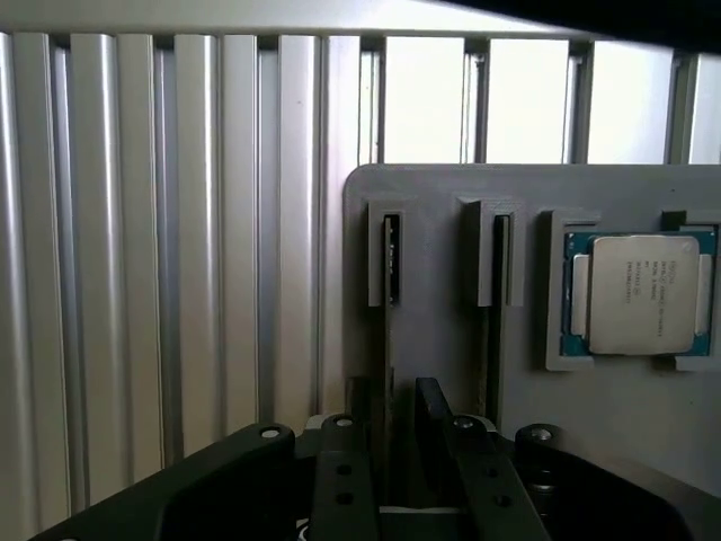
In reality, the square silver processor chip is 4 cm wide.
